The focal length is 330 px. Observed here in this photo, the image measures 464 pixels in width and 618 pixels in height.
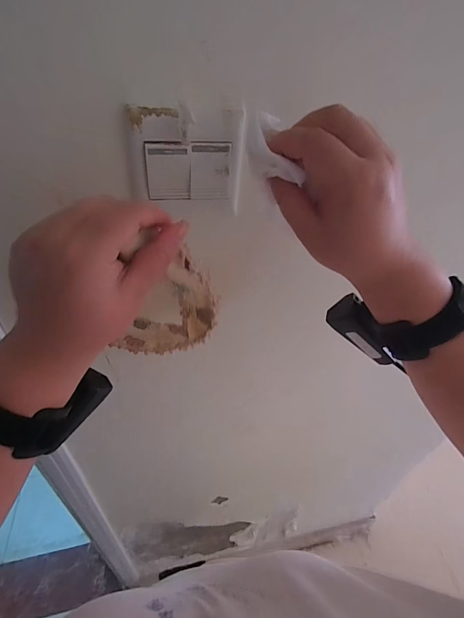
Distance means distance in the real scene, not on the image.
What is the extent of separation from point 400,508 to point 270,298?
1.007m

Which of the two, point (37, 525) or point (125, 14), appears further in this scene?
point (37, 525)

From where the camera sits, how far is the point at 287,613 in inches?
8.59

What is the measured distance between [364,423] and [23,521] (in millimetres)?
1297

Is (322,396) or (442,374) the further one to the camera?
(322,396)

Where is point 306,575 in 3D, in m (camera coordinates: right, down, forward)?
(0.053, 0.192, 0.238)

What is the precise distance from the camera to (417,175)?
2.149ft

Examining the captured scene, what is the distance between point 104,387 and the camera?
0.908ft

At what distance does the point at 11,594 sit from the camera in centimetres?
108.1

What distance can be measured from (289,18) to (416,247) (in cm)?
55.2

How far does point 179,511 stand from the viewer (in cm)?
80.0

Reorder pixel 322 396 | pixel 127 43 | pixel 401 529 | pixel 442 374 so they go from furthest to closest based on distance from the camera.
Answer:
pixel 401 529 → pixel 322 396 → pixel 127 43 → pixel 442 374

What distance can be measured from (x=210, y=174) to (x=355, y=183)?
117mm

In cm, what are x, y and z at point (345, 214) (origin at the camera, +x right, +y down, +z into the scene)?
(7.0, -5.8, 20.4)

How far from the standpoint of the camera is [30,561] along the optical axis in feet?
3.646

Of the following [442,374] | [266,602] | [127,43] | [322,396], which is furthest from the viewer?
[322,396]

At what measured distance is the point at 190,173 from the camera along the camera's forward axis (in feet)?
0.849

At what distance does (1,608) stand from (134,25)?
1.566 metres

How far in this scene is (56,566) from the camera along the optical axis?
1.134m

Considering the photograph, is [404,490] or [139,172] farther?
[404,490]

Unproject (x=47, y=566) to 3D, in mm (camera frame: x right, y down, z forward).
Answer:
(-626, 875, 1125)

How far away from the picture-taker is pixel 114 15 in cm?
28.6

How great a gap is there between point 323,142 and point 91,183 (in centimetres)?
22.9
